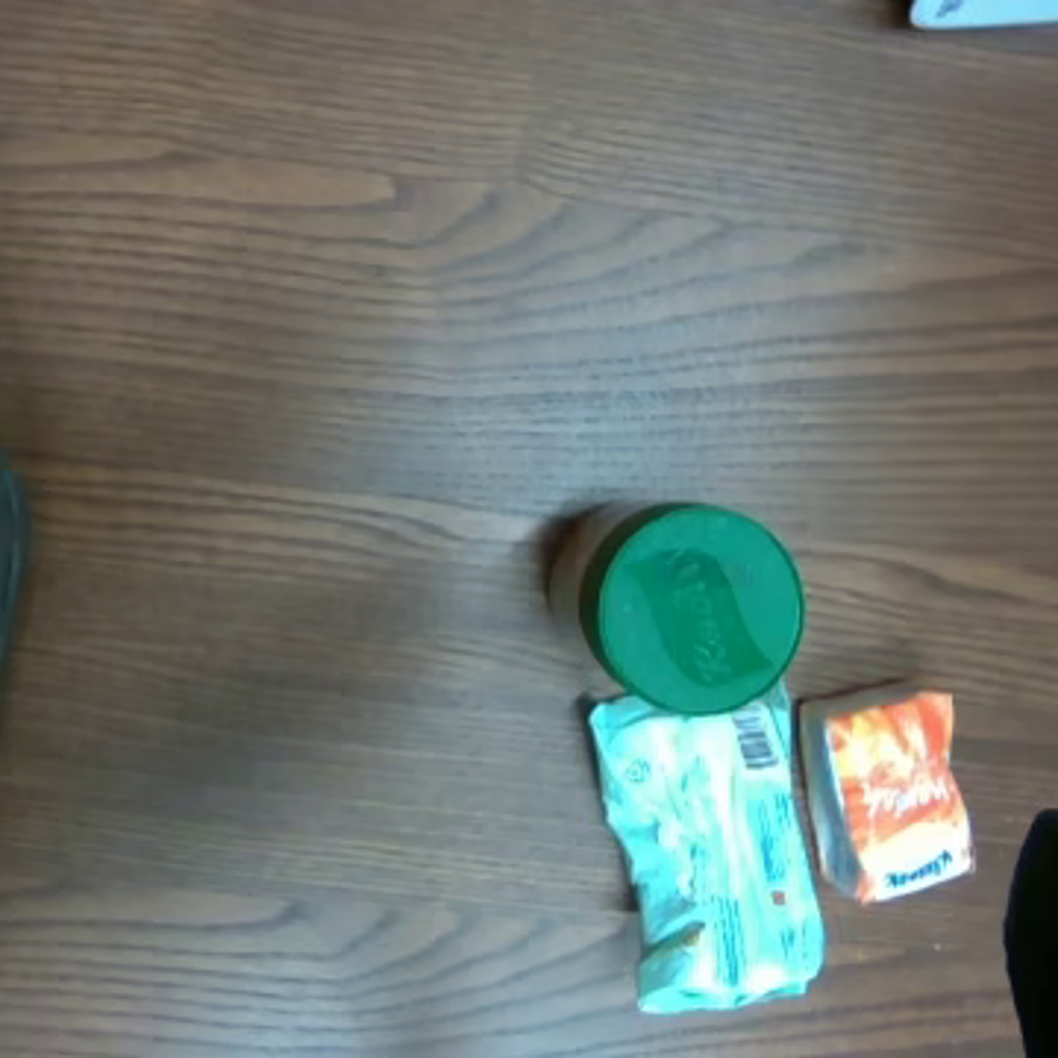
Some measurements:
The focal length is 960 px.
[request] Toward the orange packet at column 889, row 812: must the green-lidded jar shift left or right in the frame?
[reply] right
[request] Direction check: does moving the orange packet at column 889, row 812 to the teal packet at column 692, row 768 mean going left or right in the image?
[reply] left
[request] I'm curious, is the orange packet at column 889, row 812 wider than 2.3 cm? (yes/no)
[reply] Yes.
[request] in the photo, does the teal packet at column 692, row 768 have to go down or up to get to the green-lidded jar?
[reply] up
